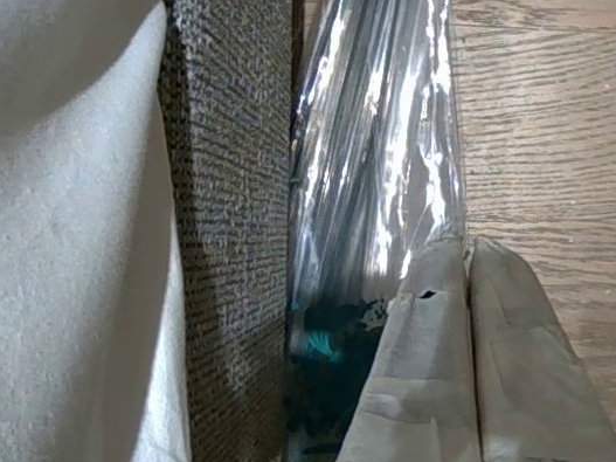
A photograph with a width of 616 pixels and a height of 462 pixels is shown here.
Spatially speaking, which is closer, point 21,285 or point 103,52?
point 21,285

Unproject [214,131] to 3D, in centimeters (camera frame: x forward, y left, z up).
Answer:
(27.5, 3.2, 3.4)

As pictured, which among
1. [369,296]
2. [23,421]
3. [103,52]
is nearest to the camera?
[23,421]

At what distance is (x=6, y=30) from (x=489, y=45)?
0.432m

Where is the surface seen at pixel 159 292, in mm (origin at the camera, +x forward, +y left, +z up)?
(217, 41, -18)

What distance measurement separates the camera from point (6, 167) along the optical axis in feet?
0.537

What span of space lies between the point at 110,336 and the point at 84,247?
0.94 inches

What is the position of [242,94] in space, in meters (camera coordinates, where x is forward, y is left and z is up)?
(0.317, 0.025, 0.054)

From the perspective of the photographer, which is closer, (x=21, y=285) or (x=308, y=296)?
(x=21, y=285)

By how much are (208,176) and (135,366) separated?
87 millimetres

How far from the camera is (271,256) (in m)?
0.390

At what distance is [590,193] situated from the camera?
53.5 cm

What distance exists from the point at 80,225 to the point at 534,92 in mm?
426

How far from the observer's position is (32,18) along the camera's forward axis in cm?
17.2

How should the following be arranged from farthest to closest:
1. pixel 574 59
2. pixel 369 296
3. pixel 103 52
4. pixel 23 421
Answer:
1. pixel 574 59
2. pixel 369 296
3. pixel 103 52
4. pixel 23 421

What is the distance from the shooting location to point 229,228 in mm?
296

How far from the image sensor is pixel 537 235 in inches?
21.27

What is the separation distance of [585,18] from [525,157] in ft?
0.341

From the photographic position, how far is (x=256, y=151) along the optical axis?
346 millimetres

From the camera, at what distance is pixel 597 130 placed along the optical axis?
533mm

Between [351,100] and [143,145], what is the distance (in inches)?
12.30

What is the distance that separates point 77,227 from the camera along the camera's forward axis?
0.182 meters

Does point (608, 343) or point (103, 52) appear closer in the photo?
point (103, 52)
